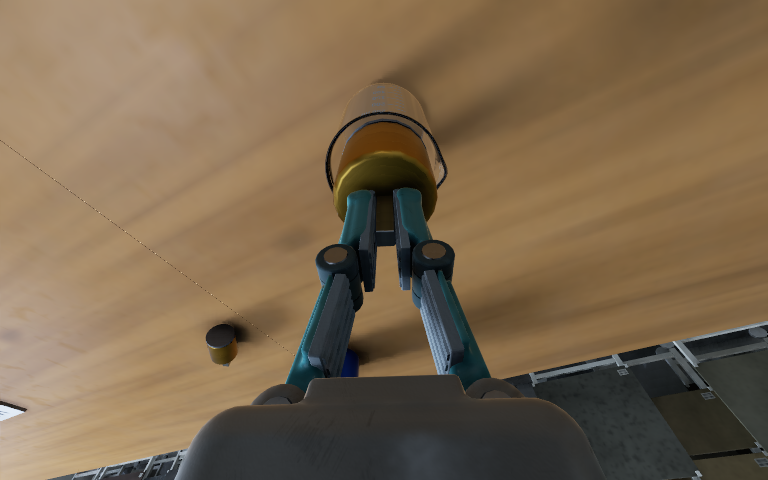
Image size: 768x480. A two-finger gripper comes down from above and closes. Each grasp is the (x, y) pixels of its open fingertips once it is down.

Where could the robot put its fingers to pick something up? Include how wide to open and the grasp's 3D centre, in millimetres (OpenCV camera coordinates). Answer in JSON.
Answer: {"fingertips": [[198, 333], [256, 343]], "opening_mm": 77, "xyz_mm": [-222, 140, 414]}

